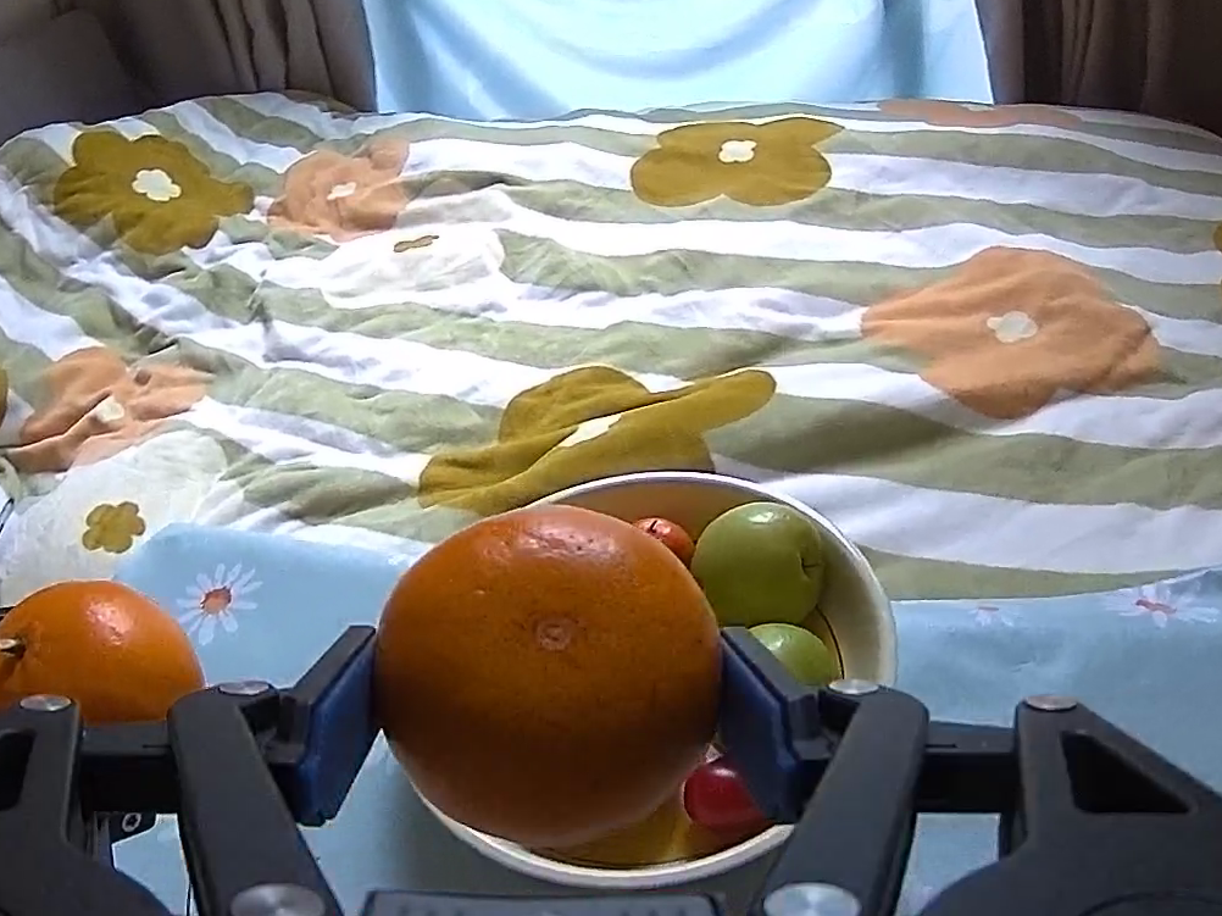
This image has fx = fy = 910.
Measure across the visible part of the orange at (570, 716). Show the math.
Physical span ≈ 4.9 cm
Edges: (474, 524), (626, 827)
Span in the image = √((626 - 474)² + (827 - 524)²) = 339 px
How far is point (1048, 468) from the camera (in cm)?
63.4
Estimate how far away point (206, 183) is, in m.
1.328
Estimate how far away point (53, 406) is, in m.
0.997
